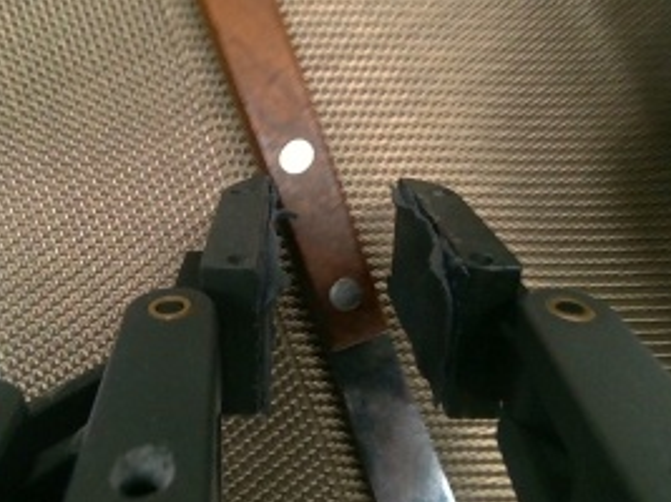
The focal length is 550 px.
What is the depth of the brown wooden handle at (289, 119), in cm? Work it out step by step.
True span ≈ 1.4 cm
Endpoints: (250, 134), (314, 111)
Span in pixels = √((314 − 250)² + (134 − 111)²) = 68 px
Depth = focal length × true span / span in pixels = 550 × 1.4 / 68 = 11.3 cm
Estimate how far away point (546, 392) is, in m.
0.061
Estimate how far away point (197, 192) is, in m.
0.115
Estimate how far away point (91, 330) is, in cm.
11.2
